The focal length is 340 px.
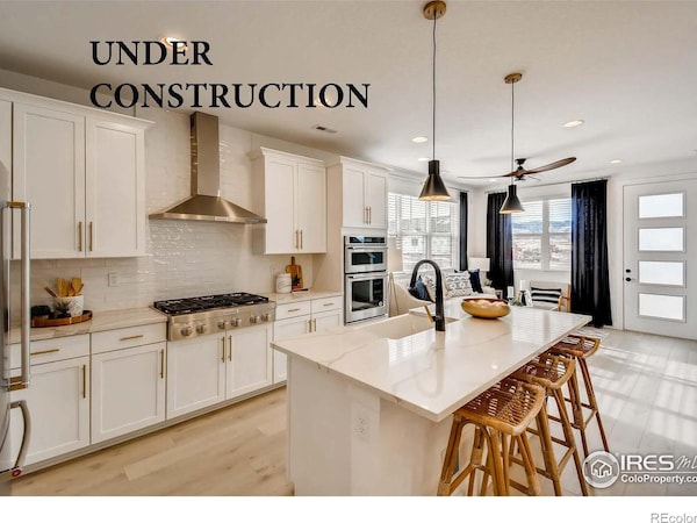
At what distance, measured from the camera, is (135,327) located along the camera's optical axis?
2419mm

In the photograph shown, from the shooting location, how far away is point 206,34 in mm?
1974

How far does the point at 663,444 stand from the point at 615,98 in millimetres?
2640

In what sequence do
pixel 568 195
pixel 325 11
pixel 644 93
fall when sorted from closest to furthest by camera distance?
pixel 325 11 < pixel 644 93 < pixel 568 195

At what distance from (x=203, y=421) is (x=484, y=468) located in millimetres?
2184

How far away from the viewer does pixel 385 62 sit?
226 centimetres

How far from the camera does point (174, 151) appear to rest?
10.1 feet

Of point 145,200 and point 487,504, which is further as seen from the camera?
point 145,200

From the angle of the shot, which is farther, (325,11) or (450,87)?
(450,87)

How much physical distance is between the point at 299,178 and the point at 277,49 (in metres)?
1.62

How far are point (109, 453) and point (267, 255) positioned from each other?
2.08 metres

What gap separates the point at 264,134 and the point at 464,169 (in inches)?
124

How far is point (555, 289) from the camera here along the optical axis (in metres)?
5.79

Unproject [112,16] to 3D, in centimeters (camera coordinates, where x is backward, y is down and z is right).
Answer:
(-182, -128, -124)

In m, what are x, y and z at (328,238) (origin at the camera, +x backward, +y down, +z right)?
(-3.96, -0.26, -0.23)

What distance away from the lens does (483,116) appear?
319 centimetres

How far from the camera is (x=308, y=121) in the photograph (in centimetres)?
331

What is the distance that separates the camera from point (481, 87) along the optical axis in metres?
2.61

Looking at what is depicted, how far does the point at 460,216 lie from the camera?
661 centimetres

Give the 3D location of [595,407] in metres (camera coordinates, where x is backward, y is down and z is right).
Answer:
(-2.22, 0.95, 1.61)

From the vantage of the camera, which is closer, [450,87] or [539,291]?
[450,87]

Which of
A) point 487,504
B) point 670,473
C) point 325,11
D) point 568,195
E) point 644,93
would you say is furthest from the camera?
point 568,195

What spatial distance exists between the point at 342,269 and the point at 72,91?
8.82 ft
